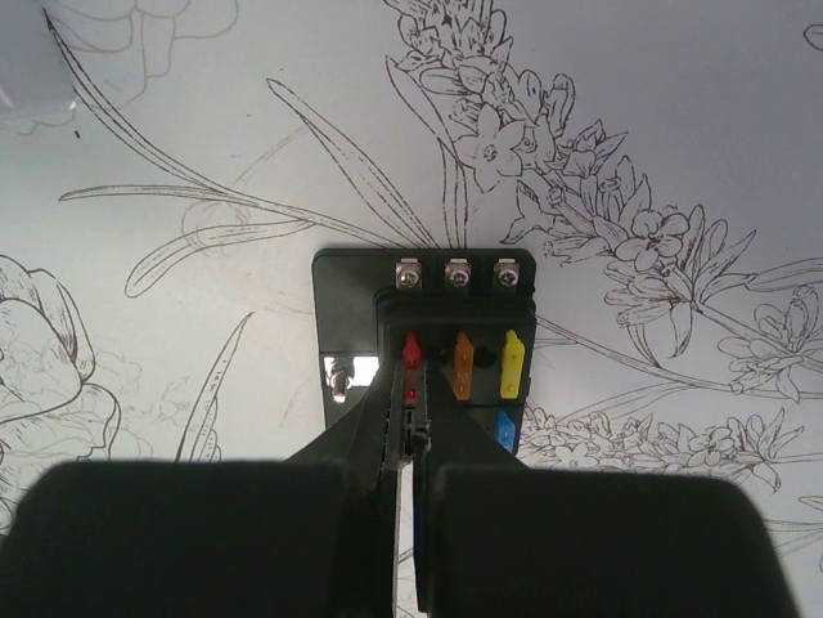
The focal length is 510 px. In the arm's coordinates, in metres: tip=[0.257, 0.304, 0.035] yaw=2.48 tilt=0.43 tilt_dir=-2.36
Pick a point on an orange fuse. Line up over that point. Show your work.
Orange fuse: at (463, 363)
Going straight down, the gripper lands at: (395, 354)
Offset right in the picture ≈ 0.021 m
Offset up in the picture ≈ 0.000 m
Picture right, in the arm's axes = (cos(yaw), sin(yaw)) = (cos(2.48), sin(2.48)) = (-0.789, 0.614)
Picture up, in the arm's axes = (-sin(yaw), cos(yaw)) = (-0.614, -0.789)
Move = offset right × picture right + offset up × picture up = 0.021 × (-0.789, 0.614) + 0.000 × (-0.614, -0.789) = (-0.017, 0.013) m
New position = tip + move = (0.257, 0.304) + (-0.017, 0.013) = (0.240, 0.317) m
Length of the move = √((-0.017)² + 0.013²) = 0.021 m
Lined up already (within 0.02 m)? 0.021 ≥ 0.02, so no
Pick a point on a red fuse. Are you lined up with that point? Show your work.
Red fuse: at (412, 350)
Going straight down, the gripper lands at: (395, 354)
Offset right in the picture ≈ 0.005 m
Offset up in the picture ≈ 0.004 m
Picture right, in the arm's axes = (cos(yaw), sin(yaw)) = (cos(2.48), sin(2.48)) = (-0.789, 0.614)
Picture up, in the arm's axes = (-sin(yaw), cos(yaw)) = (-0.614, -0.789)
Move = offset right × picture right + offset up × picture up = 0.005 × (-0.789, 0.614) + 0.004 × (-0.614, -0.789) = (-0.006, 0.000) m
New position = tip + move = (0.257, 0.304) + (-0.006, 0.000) = (0.251, 0.304) m
Length of the move = √((-0.006)² + 0.000²) = 0.006 m
Lined up (within 0.02 m)? 0.006 < 0.02, so yes
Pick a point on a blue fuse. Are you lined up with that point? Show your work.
Blue fuse: at (506, 426)
Going straight down, the gripper lands at: (395, 354)
Offset right in the picture ≈ 0.035 m
Offset up in the picture ≈ -0.024 m
Picture right, in the arm's axes = (cos(yaw), sin(yaw)) = (cos(2.48), sin(2.48)) = (-0.789, 0.614)
Picture up, in the arm's axes = (-sin(yaw), cos(yaw)) = (-0.614, -0.789)
Move = offset right × picture right + offset up × picture up = 0.035 × (-0.789, 0.614) + (-0.024) × (-0.614, -0.789) = (-0.013, 0.040) m
New position = tip + move = (0.257, 0.304) + (-0.013, 0.040) = (0.244, 0.344) m
Length of the move = √((-0.013)² + 0.040²) = 0.042 m
Lined up (within 0.02 m)? 0.042 ≥ 0.02, so no
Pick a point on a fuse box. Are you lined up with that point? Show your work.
Fuse box: at (444, 303)
Going straight down, the gripper lands at: (395, 354)
Offset right in the picture ≈ 0.016 m
Offset up in the picture ≈ 0.014 m
Picture right, in the arm's axes = (cos(yaw), sin(yaw)) = (cos(2.48), sin(2.48)) = (-0.789, 0.614)
Picture up, in the arm's axes = (-sin(yaw), cos(yaw)) = (-0.614, -0.789)
Move = offset right × picture right + offset up × picture up = 0.016 × (-0.789, 0.614) + 0.014 × (-0.614, -0.789) = (-0.021, -0.001) m
New position = tip + move = (0.257, 0.304) + (-0.021, -0.001) = (0.236, 0.303) m
Length of the move = √((-0.021)² + (-0.001)²) = 0.021 m
Lined up (within 0.02 m)? 0.021 ≥ 0.02, so no
